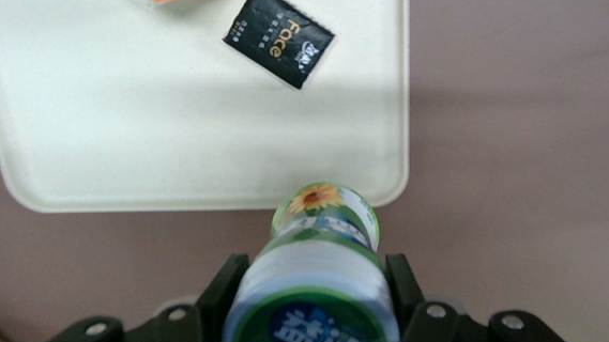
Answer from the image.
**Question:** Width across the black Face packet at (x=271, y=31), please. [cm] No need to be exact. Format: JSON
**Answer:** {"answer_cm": 7}

